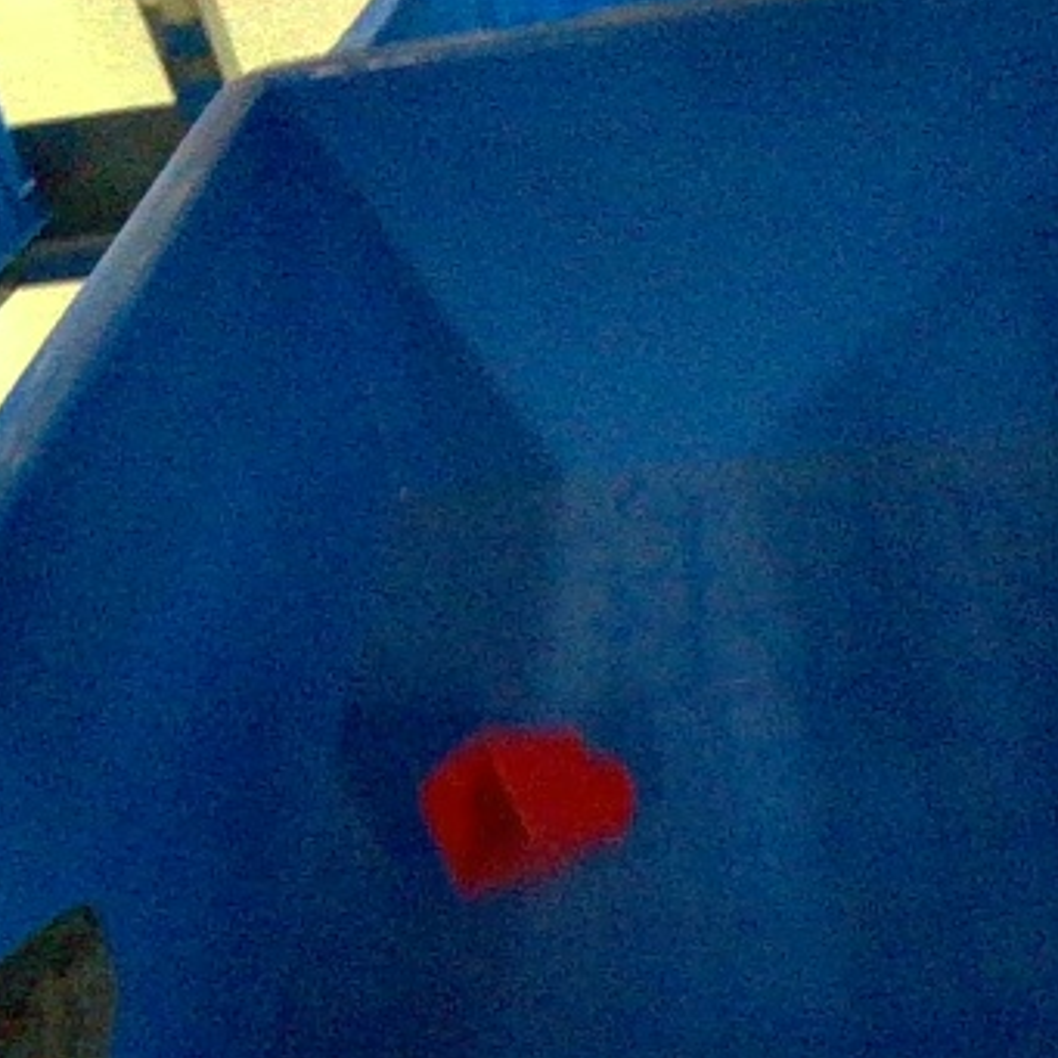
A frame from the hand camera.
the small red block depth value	366 millimeters
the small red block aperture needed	61 millimeters
